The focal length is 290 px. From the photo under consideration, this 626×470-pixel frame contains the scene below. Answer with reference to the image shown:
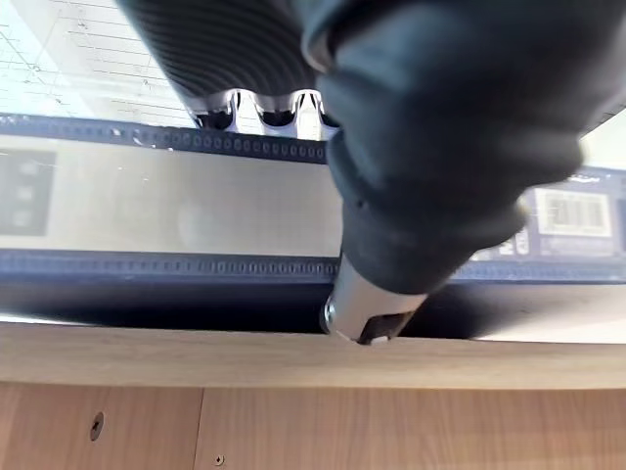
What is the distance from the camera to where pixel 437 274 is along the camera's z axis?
67mm

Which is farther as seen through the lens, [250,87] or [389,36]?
[250,87]

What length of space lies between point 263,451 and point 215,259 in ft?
1.298

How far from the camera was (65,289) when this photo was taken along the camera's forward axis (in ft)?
0.293

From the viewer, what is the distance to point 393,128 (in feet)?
0.157

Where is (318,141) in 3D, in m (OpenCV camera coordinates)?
(-0.001, -0.034, 0.100)

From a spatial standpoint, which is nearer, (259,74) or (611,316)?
(259,74)

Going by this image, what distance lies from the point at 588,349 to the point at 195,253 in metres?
0.138

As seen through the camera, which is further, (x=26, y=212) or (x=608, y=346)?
(x=608, y=346)

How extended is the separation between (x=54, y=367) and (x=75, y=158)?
85 millimetres

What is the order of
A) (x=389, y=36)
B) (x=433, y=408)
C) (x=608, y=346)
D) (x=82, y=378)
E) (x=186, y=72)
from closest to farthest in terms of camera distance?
(x=389, y=36)
(x=186, y=72)
(x=608, y=346)
(x=82, y=378)
(x=433, y=408)

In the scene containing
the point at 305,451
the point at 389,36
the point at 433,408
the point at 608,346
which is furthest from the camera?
the point at 433,408

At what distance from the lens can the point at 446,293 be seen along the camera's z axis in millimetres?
109

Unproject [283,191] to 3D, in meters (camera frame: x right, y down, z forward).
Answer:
(-0.012, -0.017, 0.094)

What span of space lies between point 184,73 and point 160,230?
1.67 inches

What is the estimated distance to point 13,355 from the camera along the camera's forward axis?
4.11 inches

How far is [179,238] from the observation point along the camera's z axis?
0.289 feet

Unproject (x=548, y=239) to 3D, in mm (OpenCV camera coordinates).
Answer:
(84, -2, 111)

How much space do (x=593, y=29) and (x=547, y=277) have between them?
0.325ft

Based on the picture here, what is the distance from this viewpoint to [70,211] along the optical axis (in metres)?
0.083

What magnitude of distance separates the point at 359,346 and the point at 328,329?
0.014 meters

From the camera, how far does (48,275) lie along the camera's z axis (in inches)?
3.32

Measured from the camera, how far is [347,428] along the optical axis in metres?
0.411
